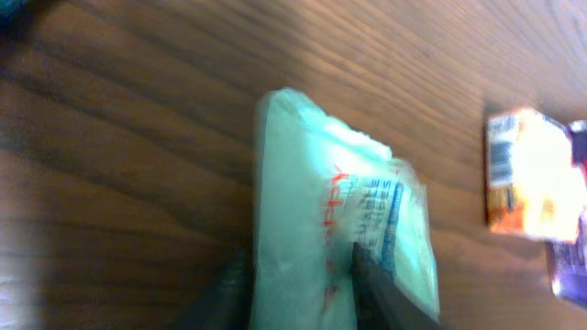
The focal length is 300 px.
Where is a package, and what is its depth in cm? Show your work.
Pixel: (533, 183)
Opposite edges: (534, 110), (534, 238)
Size in pixels = 238 - 110 = 128 px
Actual size ~ 7.5 cm
Distance = focal length * actual size / size in pixels = 300 * 7.5 / 128 = 17.6 cm
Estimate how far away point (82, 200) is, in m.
0.083
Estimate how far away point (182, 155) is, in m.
0.098
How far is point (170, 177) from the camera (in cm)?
9.5
